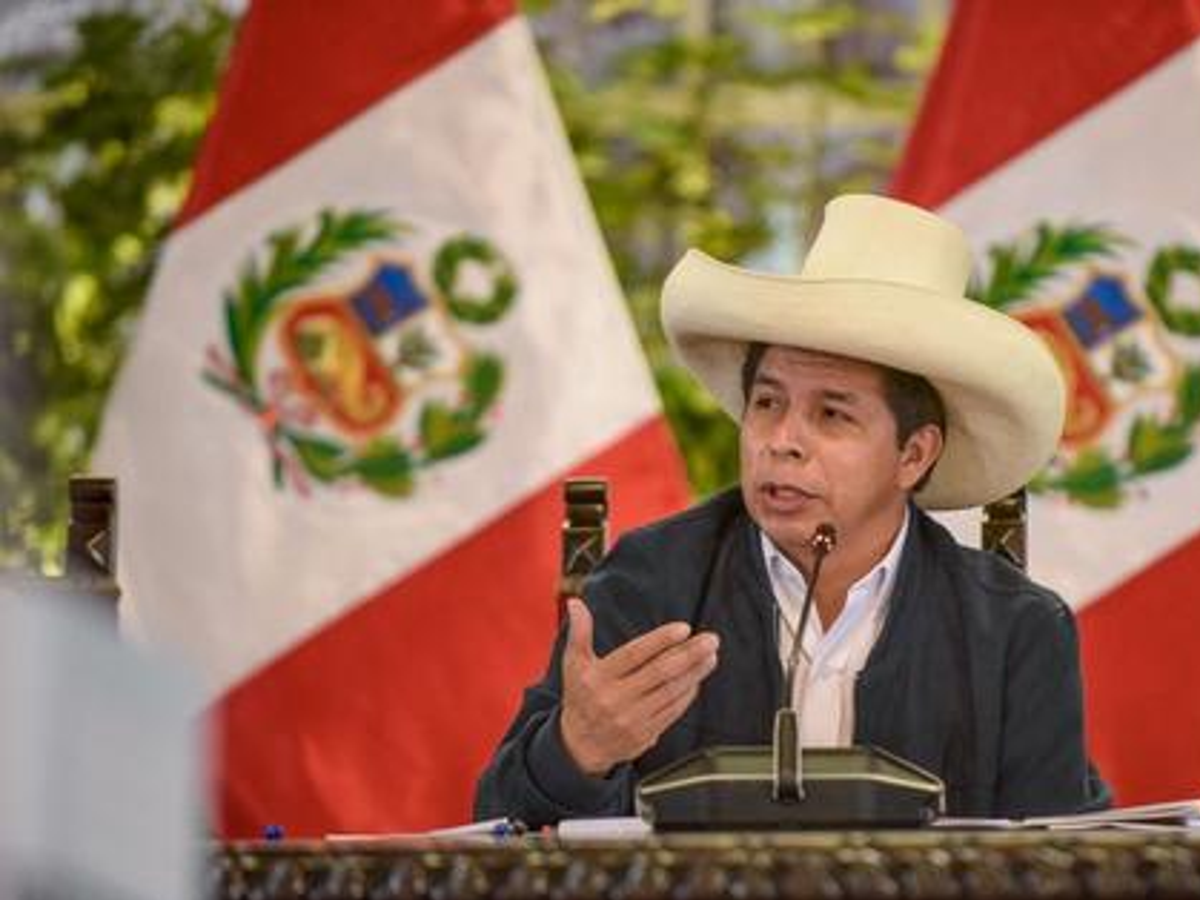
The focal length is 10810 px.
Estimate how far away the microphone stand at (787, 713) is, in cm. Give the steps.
Opposite edges: (817, 526), (784, 802)
Real size ≈ 23.0 cm
Size in pixels = √((817 - 784)² + (802 - 526)²) = 278 px
Depth = focal length · real size / size in pixels = 10810 · 23.0 / 278 = 894.4 cm
